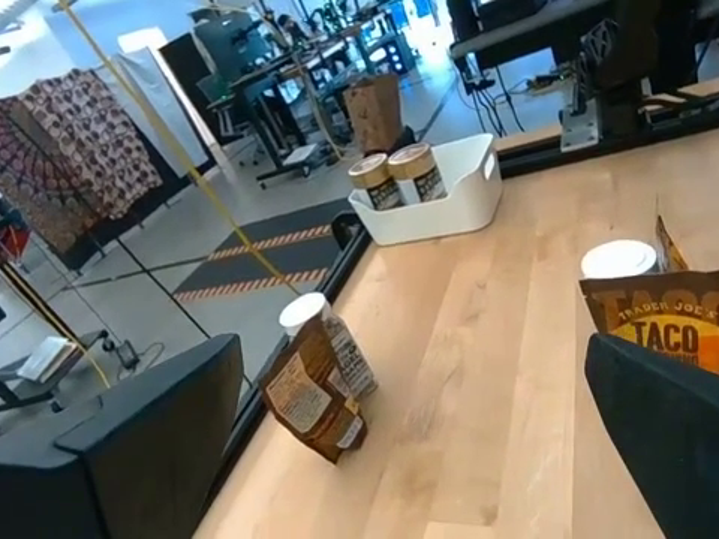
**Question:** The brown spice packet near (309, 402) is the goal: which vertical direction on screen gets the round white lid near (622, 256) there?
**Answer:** down

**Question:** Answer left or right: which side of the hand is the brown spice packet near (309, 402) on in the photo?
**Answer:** left

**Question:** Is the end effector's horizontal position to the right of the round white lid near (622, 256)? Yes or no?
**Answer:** no

